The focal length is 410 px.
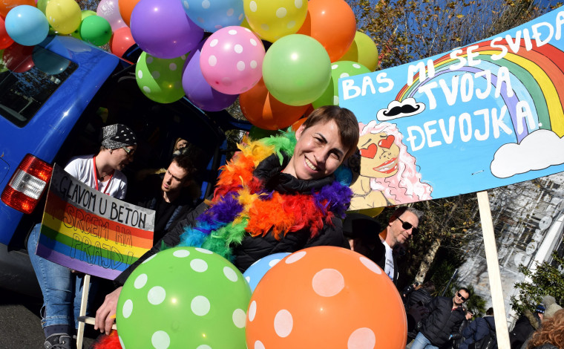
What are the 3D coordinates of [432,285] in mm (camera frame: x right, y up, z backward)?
(3098, -2287, -8422)

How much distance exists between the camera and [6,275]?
8.79 ft

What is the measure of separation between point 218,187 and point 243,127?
210 centimetres

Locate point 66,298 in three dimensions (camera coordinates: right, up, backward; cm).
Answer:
(-141, -81, -268)

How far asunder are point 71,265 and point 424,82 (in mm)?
2314

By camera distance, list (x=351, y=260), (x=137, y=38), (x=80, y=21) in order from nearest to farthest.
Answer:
(x=351, y=260), (x=137, y=38), (x=80, y=21)

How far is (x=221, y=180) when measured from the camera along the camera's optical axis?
2125 millimetres

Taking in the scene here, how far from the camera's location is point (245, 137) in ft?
7.61

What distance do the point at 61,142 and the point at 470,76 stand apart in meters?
2.52

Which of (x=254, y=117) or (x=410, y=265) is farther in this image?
(x=410, y=265)

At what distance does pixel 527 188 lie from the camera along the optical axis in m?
11.6

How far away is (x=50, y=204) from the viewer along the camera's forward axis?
7.63ft

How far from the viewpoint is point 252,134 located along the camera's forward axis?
3.22 metres

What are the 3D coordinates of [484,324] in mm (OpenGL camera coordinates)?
(3281, -2438, -6629)

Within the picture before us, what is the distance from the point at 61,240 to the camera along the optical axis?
2.40 meters

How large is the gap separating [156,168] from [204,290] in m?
2.78

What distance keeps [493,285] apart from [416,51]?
28.2 ft

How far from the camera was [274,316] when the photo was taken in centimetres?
124

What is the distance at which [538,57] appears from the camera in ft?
6.65

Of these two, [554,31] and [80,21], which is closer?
[554,31]

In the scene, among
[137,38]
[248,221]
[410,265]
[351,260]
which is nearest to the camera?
[351,260]

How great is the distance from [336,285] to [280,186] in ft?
2.69

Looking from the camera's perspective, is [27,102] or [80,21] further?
[80,21]
